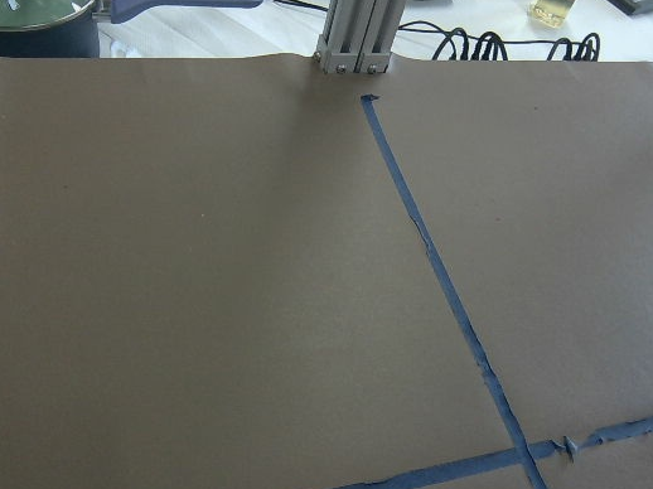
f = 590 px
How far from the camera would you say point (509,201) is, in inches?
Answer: 20.2 in
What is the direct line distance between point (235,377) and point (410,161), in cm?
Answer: 25.5 cm
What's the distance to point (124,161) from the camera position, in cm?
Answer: 45.1 cm
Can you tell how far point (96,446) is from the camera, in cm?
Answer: 32.0 cm
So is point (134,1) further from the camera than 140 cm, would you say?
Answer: no
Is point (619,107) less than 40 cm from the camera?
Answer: no
